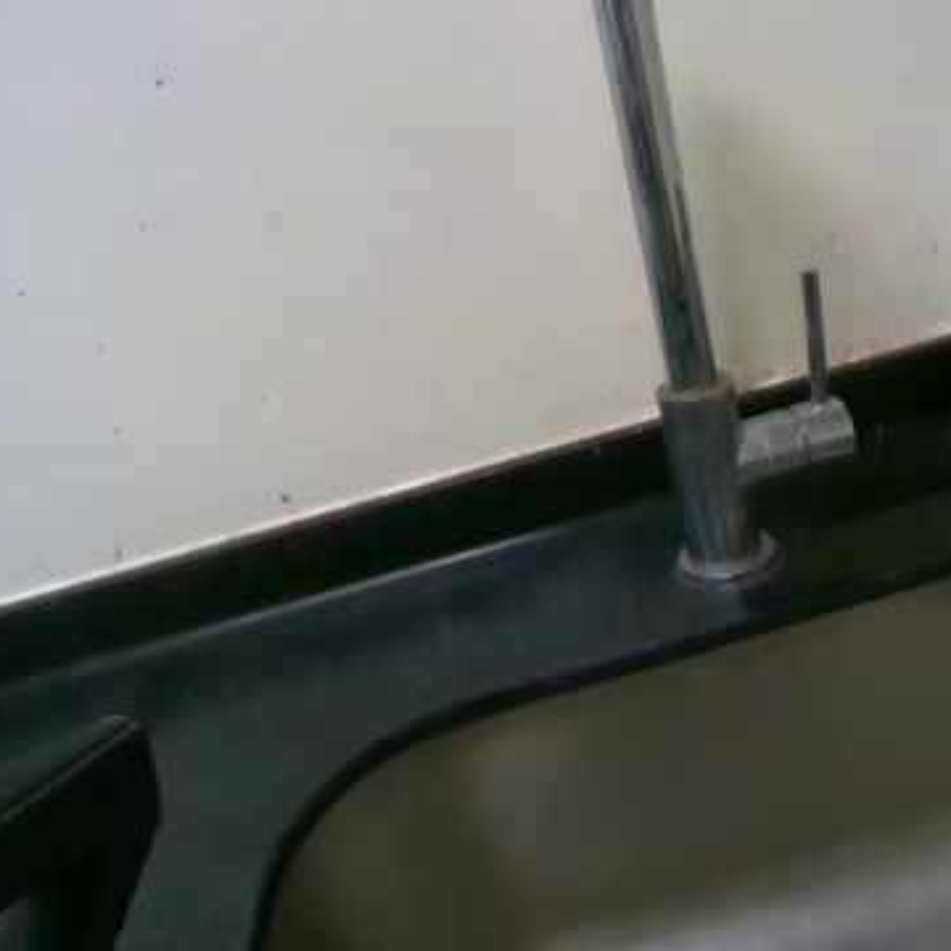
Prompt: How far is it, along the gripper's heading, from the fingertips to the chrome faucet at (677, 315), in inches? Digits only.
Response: 12.6

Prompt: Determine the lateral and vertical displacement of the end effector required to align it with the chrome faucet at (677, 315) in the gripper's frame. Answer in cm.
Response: right 4.1 and down 4.5

